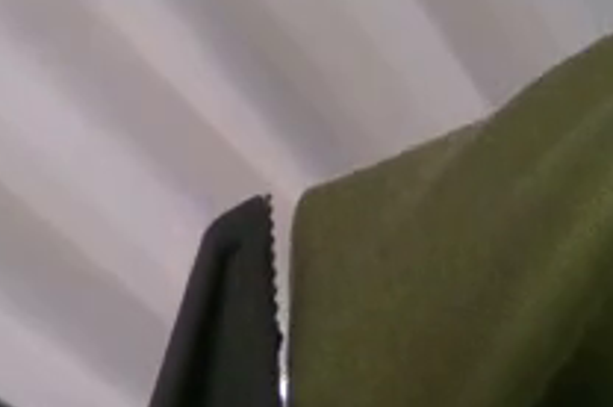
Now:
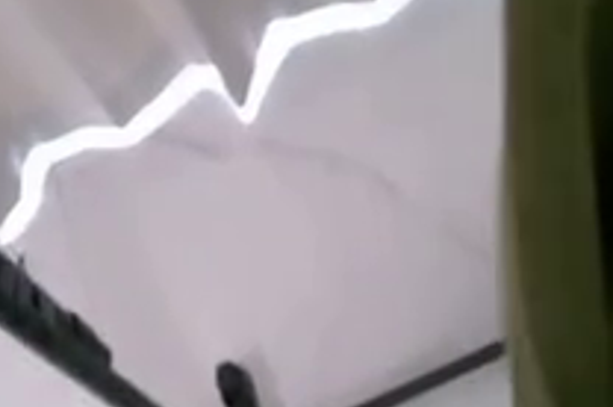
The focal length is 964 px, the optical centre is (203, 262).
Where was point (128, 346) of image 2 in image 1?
out of view
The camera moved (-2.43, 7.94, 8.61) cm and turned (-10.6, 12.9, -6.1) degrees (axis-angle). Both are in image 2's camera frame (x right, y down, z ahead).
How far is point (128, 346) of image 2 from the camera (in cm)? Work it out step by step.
In image 1: out of view, so can't triangulate
Estimated depth ≈ 127.8 cm
